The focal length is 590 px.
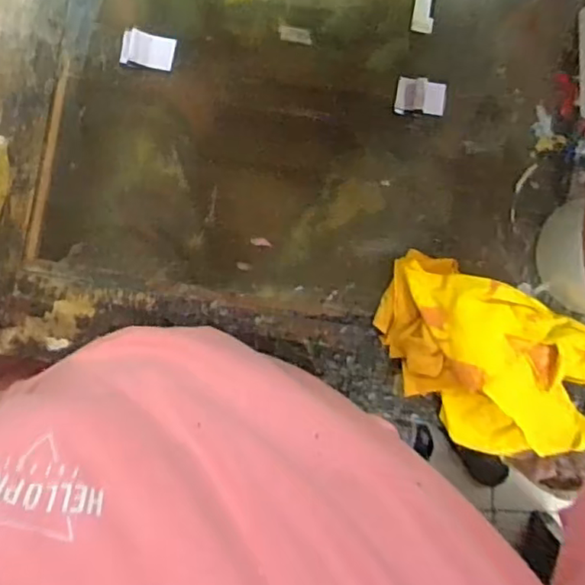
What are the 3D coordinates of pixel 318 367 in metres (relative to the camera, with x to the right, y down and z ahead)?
(0.018, 0.057, 0.517)

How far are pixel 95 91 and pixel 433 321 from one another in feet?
1.080

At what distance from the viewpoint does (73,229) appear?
55.4cm

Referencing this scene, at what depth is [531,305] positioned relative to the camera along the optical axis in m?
0.513

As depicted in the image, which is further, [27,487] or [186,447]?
[186,447]

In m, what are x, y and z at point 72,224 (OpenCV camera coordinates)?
(-0.215, -0.066, 0.552)

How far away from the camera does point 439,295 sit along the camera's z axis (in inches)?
19.79

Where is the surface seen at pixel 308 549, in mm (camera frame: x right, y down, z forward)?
(4, 110, 292)

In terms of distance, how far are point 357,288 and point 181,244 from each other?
0.656 feet

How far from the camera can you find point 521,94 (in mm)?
517

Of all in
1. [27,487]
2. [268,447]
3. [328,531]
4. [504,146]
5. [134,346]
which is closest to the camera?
[27,487]

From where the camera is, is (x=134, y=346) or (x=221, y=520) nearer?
(x=221, y=520)

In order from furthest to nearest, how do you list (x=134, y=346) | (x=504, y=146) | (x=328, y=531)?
(x=504, y=146), (x=134, y=346), (x=328, y=531)

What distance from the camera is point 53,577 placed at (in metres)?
0.237

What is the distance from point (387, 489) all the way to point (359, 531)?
0.032 metres

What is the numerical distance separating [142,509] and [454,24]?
19.60 inches

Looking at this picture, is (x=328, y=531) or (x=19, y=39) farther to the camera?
(x=19, y=39)

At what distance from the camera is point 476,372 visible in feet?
1.623

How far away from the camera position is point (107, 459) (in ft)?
0.967

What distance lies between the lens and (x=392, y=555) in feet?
0.976

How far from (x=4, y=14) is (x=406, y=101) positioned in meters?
0.341

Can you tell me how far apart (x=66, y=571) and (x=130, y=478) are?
55 millimetres

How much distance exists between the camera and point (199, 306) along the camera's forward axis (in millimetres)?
492
